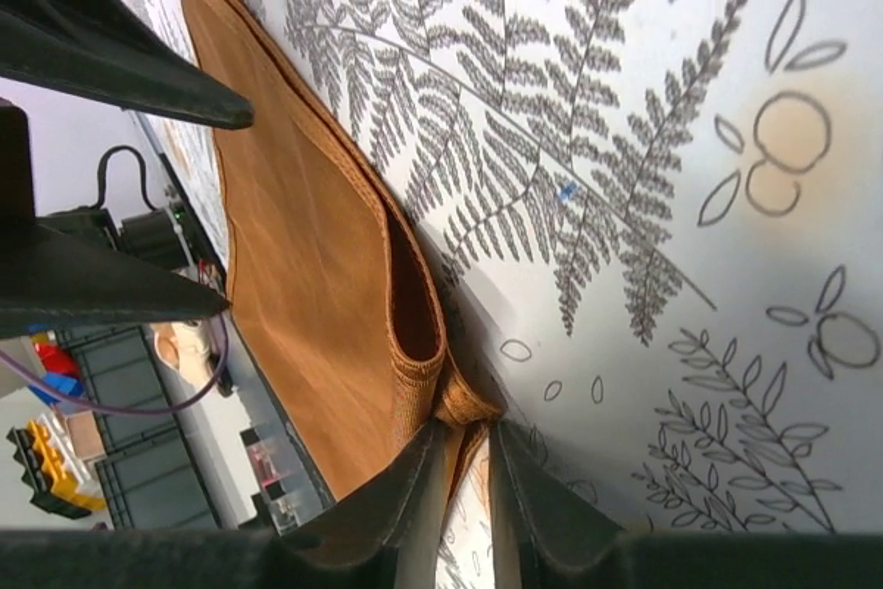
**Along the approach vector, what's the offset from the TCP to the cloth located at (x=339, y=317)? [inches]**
3.2 in

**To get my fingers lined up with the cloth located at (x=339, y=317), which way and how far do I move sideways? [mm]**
52 mm to the left

